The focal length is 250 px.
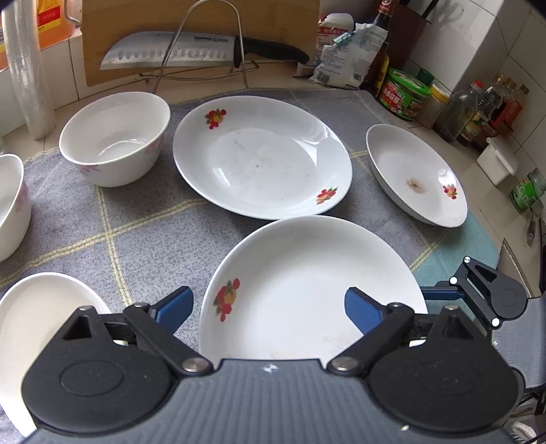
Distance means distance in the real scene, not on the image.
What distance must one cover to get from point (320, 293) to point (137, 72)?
32.5 centimetres

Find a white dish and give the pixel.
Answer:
[30,317]

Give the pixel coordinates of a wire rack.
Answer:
[240, 41]

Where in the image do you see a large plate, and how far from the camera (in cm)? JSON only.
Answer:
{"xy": [262, 157], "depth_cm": 26.9}

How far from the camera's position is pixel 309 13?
29.9cm

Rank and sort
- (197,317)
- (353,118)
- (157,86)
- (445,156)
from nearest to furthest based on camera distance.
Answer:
(197,317) → (157,86) → (353,118) → (445,156)

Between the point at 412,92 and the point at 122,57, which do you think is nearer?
the point at 122,57

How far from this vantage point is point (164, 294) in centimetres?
17.5

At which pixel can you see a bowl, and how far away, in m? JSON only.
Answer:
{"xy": [114, 136], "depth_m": 0.225}

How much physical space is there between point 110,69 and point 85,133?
9.5cm

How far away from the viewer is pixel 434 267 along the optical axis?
0.254m

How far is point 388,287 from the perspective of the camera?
0.667 feet

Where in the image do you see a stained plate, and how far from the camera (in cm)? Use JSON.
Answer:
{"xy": [416, 174], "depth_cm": 33.2}

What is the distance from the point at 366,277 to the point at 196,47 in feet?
1.074

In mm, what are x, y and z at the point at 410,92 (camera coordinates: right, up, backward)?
(274, 269, -394)

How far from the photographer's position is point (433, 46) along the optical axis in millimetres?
389

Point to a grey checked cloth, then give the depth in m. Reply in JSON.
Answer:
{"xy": [143, 218], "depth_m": 0.205}

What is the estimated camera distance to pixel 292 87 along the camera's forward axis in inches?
15.44

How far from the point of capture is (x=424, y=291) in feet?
0.673

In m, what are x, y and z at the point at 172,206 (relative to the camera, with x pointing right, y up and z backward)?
(-0.088, 0.021, -0.218)

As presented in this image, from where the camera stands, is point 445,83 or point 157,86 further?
point 445,83

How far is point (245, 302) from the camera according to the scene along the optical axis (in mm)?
179

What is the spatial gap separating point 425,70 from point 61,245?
2.304ft
